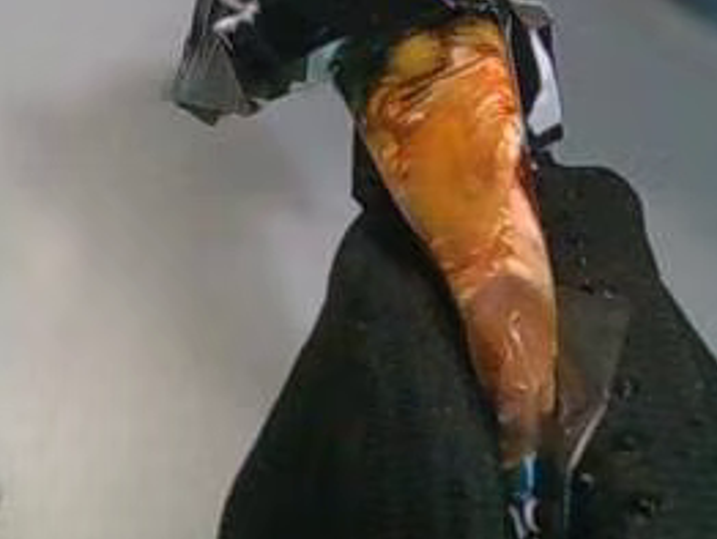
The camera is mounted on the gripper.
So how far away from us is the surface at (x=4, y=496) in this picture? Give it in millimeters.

Around 156 mm

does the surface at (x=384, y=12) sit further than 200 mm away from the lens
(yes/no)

No

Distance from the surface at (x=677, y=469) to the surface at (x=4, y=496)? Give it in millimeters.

Around 114 mm

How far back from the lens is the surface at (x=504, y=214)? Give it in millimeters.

Around 71 mm

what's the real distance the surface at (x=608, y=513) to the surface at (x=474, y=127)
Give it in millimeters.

Around 25 mm

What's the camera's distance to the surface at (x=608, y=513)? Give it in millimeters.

Around 64 mm

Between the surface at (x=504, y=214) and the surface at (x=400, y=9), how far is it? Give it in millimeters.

Around 18 mm

